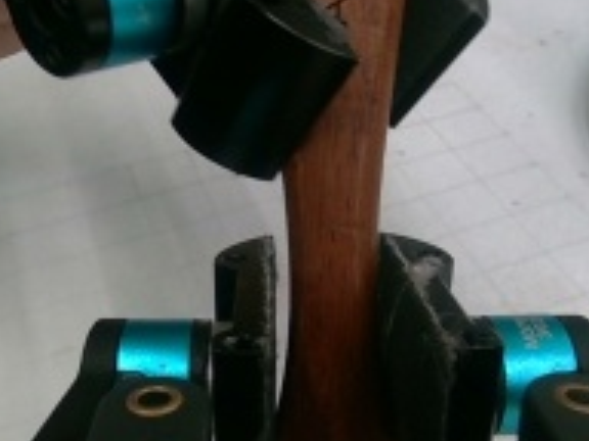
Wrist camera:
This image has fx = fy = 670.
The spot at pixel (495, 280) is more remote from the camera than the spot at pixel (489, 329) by 5.6 in.
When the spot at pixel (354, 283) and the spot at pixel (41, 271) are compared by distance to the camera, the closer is the spot at pixel (354, 283).
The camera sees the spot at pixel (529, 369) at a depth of 2.9 in.
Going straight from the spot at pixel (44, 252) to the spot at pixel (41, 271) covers 0.3 in.
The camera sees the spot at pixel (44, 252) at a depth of 8.9 in.
